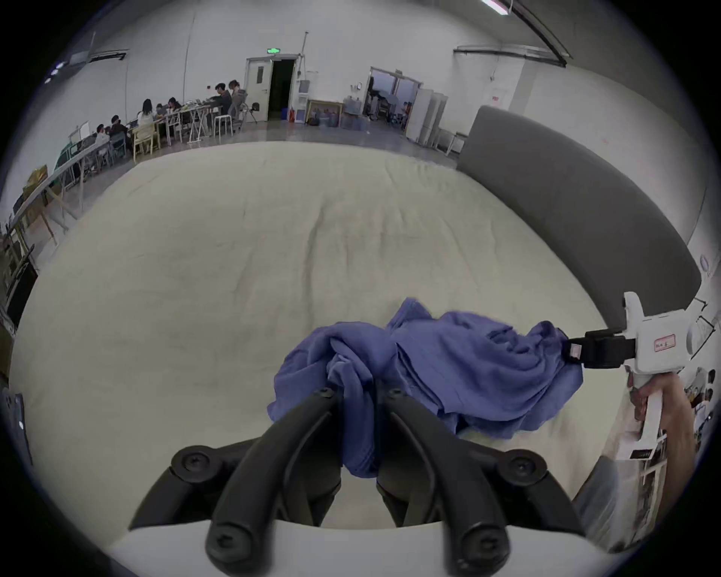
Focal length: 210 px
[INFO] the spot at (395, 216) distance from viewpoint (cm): 46.5
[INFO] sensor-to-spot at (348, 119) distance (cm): 468.1
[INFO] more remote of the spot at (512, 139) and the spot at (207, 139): spot at (207, 139)
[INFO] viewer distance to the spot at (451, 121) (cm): 555.3
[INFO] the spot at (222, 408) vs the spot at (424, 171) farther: spot at (424, 171)
